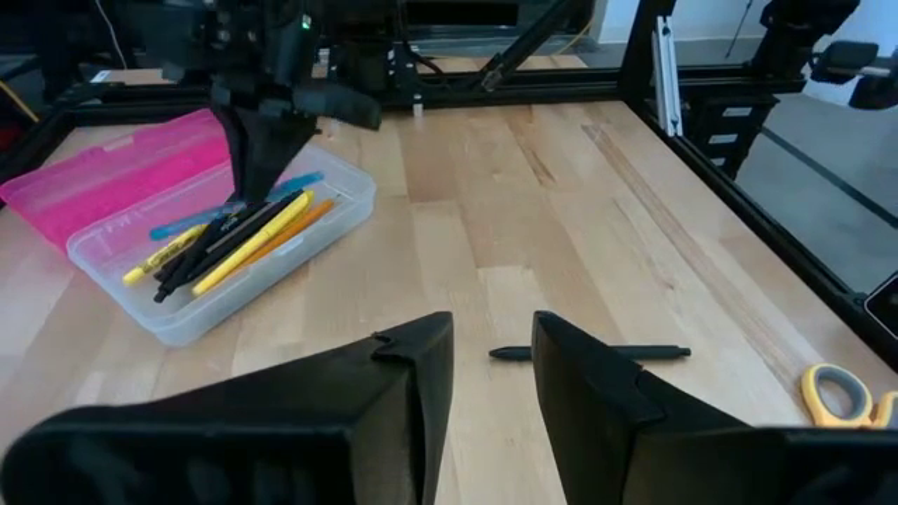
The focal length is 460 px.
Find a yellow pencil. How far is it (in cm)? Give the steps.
Pixel: (295, 209)
Edges: (195, 295), (314, 192)
Size in pixels = sqrt((314 - 195)**2 + (295 - 192)**2) = 157 px
True size ~ 13.8 cm
Distance from the camera = focal length * true size / size in pixels = 460 * 13.8 / 157 = 40.4 cm
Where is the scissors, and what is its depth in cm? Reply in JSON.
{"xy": [859, 415], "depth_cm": 29.2}
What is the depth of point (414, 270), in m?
0.39
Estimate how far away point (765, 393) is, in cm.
31.2
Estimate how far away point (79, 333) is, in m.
0.33
